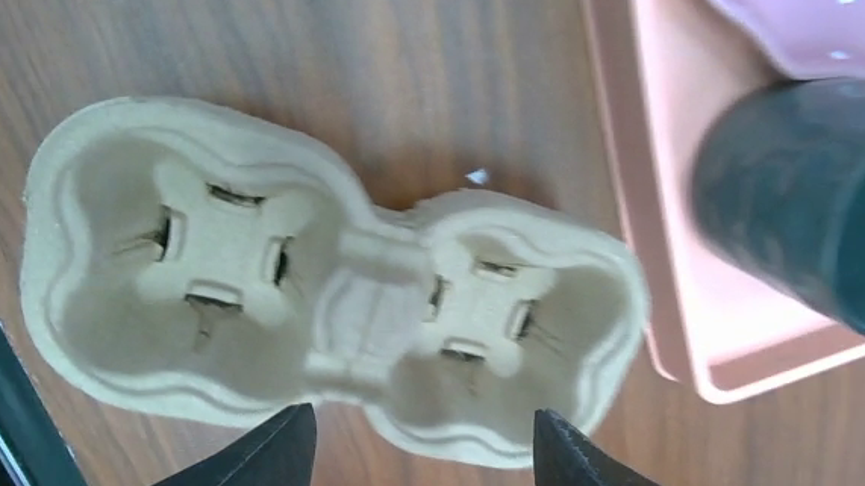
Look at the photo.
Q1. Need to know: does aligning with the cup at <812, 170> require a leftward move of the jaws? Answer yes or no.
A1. no

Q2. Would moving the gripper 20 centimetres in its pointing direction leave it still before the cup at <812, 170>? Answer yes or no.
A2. no

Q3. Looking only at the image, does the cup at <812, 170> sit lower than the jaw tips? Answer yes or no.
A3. no

